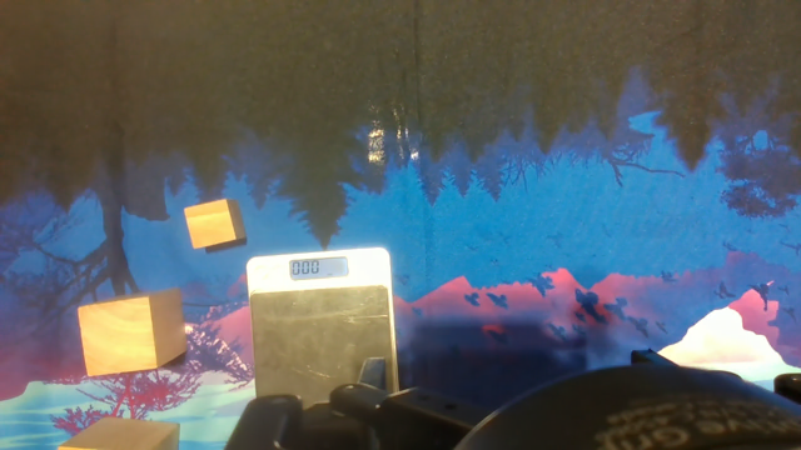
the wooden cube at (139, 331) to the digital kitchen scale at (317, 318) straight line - 4.6 inches
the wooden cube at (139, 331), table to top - 2.0 inches
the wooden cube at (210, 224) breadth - 1.4 inches
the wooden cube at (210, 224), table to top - 1.1 inches
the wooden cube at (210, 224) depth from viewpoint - 15.7 inches
